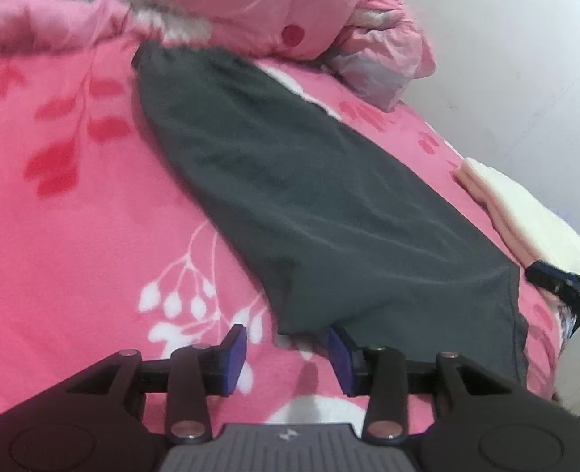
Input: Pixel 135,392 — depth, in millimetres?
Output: Looks like 75 millimetres.
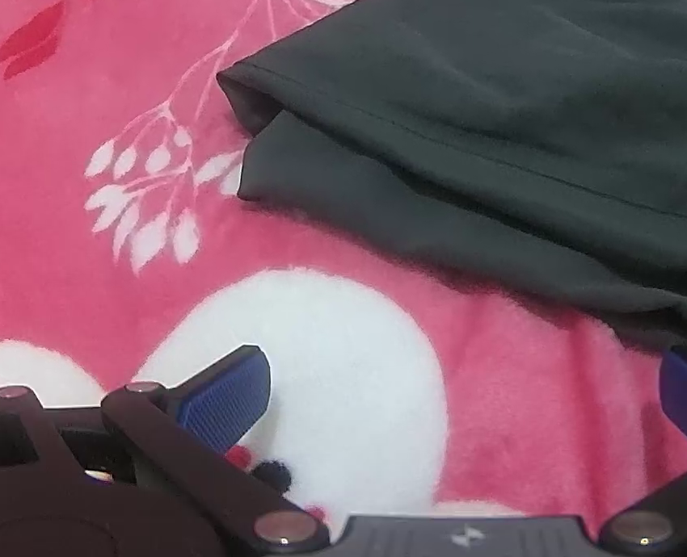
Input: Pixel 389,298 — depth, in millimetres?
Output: Looks like 175 millimetres.
